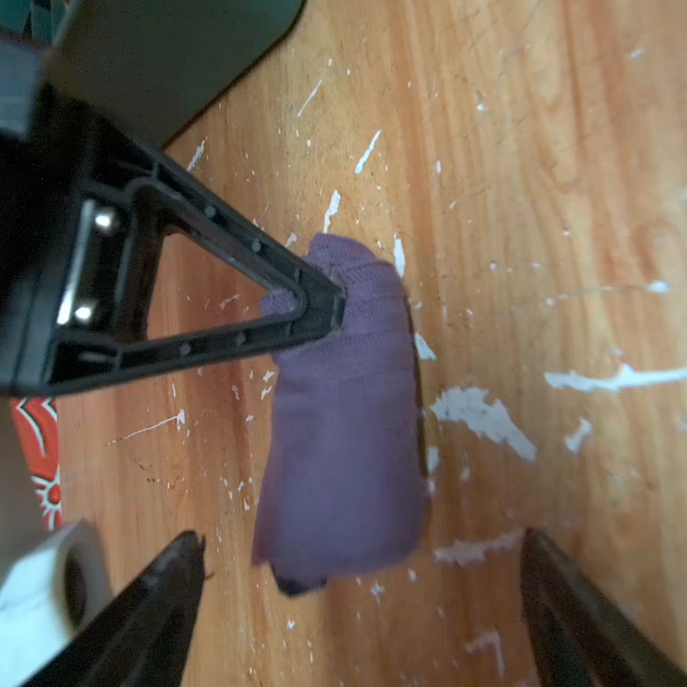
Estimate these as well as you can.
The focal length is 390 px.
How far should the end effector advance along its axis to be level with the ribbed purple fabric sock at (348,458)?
The ribbed purple fabric sock at (348,458): 2.7 centimetres.
